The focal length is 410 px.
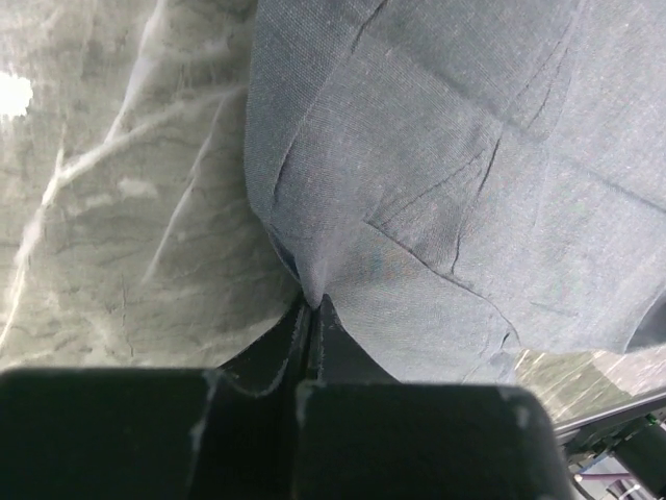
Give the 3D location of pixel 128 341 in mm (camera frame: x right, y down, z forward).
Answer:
(-66, 29, 132)

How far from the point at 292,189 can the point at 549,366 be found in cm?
25.4

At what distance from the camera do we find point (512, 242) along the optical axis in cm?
17.7

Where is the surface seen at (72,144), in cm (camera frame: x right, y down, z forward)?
(-6.0, -2.5, 9.3)

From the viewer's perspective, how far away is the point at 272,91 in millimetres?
104

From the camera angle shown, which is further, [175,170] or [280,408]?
[175,170]

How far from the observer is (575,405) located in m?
0.367

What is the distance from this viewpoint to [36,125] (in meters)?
0.089

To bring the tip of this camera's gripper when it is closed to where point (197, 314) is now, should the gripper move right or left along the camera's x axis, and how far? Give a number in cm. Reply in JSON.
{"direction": "left", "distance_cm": 3.9}

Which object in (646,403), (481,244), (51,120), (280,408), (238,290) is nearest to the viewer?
(280,408)

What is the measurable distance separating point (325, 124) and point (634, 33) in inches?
4.52

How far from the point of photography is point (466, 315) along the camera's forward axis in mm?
194

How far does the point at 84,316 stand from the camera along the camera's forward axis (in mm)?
120

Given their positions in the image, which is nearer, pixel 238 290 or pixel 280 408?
pixel 280 408

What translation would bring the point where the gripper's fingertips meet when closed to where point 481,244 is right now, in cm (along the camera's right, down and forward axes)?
(6.8, -2.1, 2.0)

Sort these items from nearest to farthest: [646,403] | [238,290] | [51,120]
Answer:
[51,120] < [238,290] < [646,403]

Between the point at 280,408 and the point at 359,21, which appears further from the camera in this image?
the point at 359,21

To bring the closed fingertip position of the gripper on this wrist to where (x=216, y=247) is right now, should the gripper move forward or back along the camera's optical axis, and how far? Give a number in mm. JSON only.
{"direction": "back", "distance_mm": 25}

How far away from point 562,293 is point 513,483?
0.727 ft

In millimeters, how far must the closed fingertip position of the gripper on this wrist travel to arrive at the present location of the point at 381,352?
57

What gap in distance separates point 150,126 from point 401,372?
0.162 meters

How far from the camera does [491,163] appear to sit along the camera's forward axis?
0.483 feet

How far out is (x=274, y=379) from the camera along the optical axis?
0.071 metres

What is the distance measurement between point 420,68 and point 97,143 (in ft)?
0.288

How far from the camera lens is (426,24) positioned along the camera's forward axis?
0.108 metres

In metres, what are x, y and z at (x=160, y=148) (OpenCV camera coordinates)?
(-0.043, -0.026, 0.101)
